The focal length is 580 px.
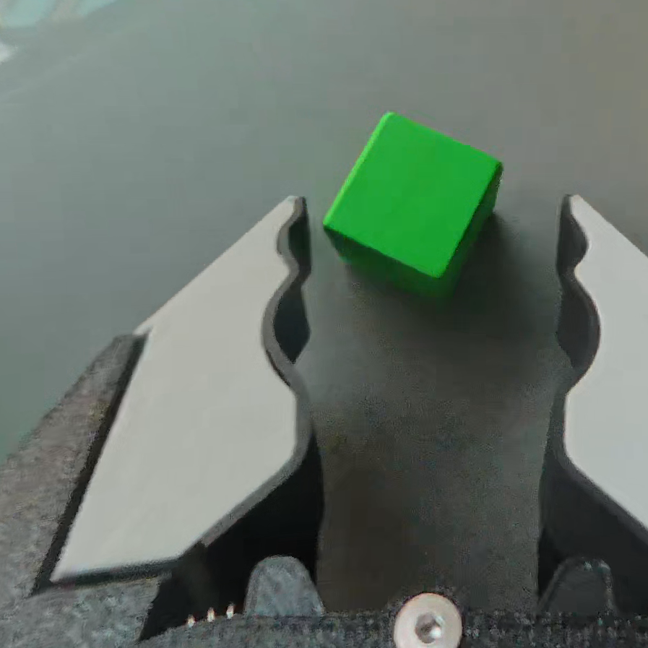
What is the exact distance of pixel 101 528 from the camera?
74 millimetres

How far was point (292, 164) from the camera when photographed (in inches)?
6.36

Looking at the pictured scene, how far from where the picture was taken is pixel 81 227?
0.170 m

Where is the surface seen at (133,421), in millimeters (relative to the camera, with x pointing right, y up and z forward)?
(-23, -12, 86)

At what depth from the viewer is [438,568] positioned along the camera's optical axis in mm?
140

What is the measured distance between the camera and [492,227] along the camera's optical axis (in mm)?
148

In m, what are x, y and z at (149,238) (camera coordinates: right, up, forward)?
(-0.044, 0.025, 0.166)

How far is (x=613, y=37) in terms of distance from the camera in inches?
5.81

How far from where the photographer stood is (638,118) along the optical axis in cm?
14.3

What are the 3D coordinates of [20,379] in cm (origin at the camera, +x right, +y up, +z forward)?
(-7.2, -1.1, 16.7)

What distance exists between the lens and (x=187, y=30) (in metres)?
0.173

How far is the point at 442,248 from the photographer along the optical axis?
11.9 centimetres
